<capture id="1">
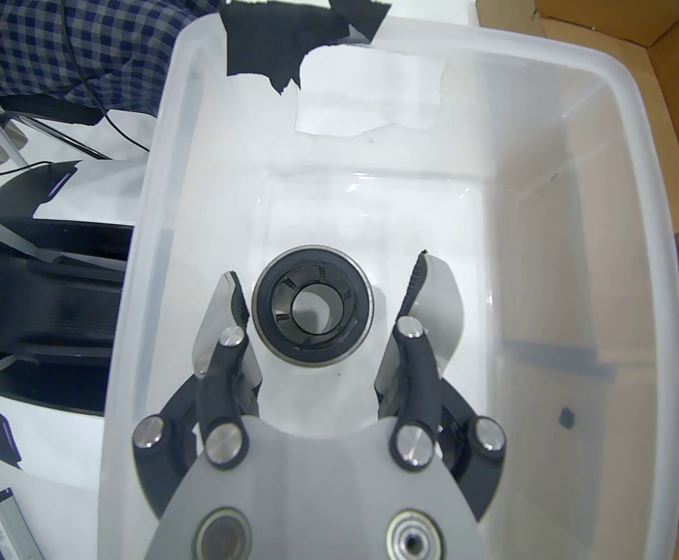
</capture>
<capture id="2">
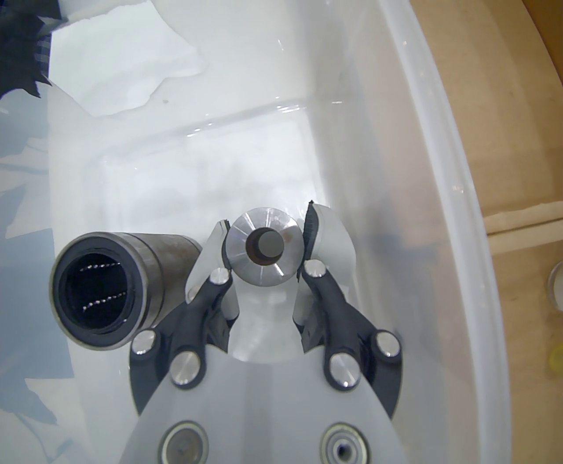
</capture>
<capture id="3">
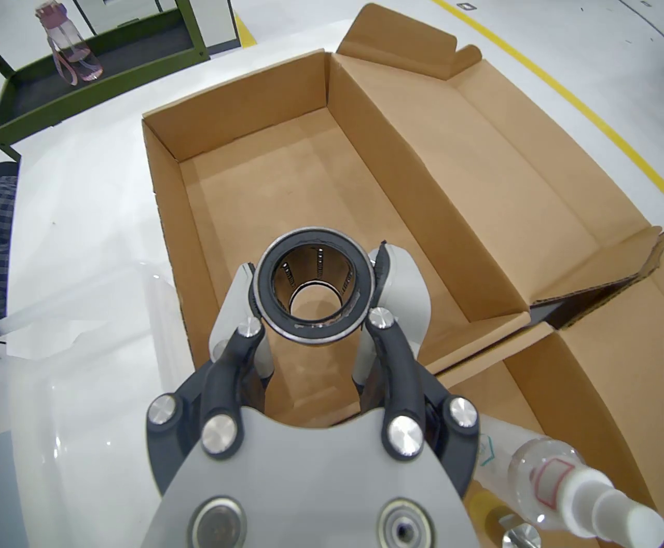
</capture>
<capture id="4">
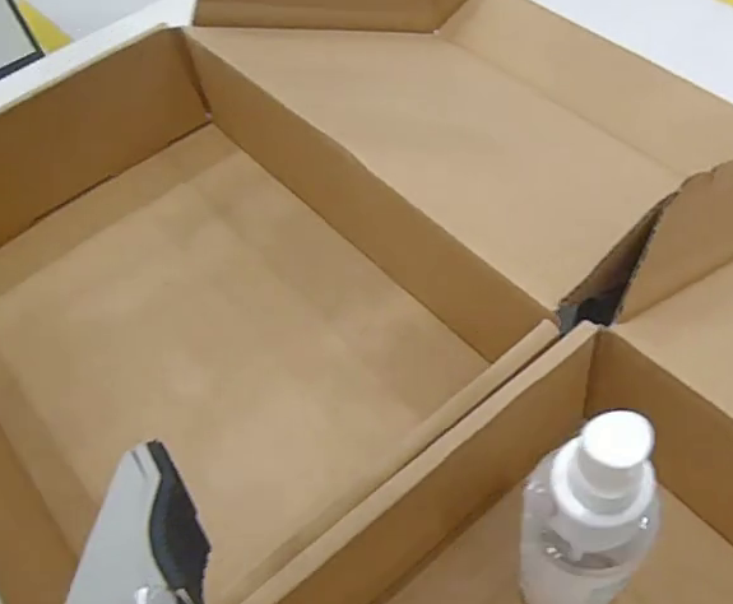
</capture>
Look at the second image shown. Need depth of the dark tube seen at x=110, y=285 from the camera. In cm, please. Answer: 11.2
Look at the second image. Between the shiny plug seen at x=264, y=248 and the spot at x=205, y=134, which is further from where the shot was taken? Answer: spot at x=205, y=134
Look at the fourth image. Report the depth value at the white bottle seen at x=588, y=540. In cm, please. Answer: 14.0
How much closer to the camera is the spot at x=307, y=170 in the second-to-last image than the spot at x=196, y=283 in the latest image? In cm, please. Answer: 9.1
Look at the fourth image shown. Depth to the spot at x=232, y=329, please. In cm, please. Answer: 34.7
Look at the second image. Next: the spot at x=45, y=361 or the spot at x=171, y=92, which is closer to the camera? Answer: spot at x=171, y=92
